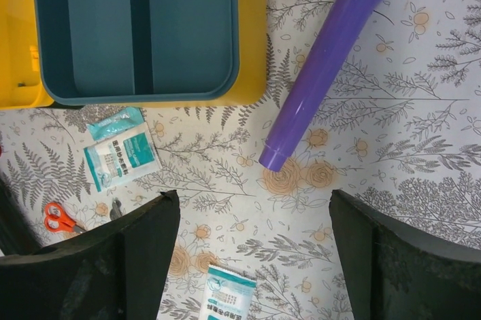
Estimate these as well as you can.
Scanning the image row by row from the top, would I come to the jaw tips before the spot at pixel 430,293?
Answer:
yes
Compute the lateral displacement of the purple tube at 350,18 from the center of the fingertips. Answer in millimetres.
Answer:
right 84 millimetres
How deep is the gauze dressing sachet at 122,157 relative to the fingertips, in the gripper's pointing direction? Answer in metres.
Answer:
roughly 0.151 metres
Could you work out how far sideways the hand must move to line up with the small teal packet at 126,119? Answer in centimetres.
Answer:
left 15.5 centimetres
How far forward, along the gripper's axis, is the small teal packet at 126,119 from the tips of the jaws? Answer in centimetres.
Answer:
roughly 18.1 centimetres
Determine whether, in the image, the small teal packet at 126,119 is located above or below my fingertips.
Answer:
above
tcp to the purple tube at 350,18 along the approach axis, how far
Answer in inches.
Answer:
roughly 7.1 inches
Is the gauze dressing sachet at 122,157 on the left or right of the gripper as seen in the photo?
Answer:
left
